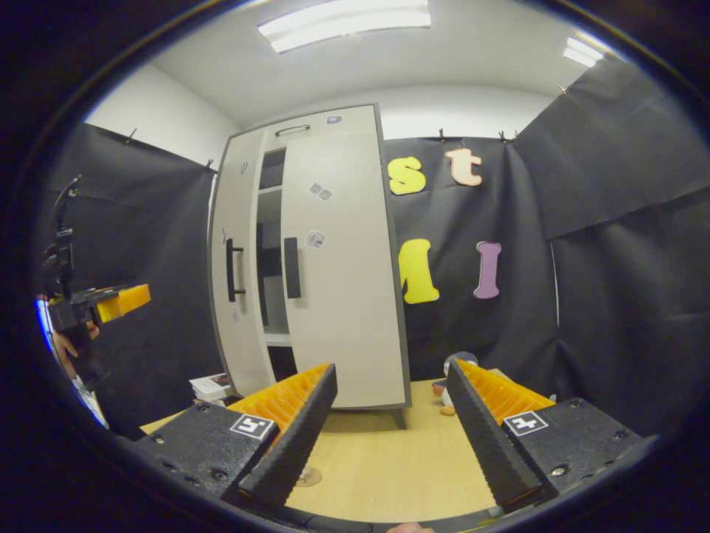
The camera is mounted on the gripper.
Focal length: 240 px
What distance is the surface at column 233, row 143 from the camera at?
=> about 62.8cm
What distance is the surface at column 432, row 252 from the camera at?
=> about 99.9cm
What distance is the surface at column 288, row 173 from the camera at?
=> about 53.1cm
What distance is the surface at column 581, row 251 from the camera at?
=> about 67.4cm
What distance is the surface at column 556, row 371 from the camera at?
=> about 80.9cm
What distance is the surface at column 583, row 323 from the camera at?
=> about 66.2cm
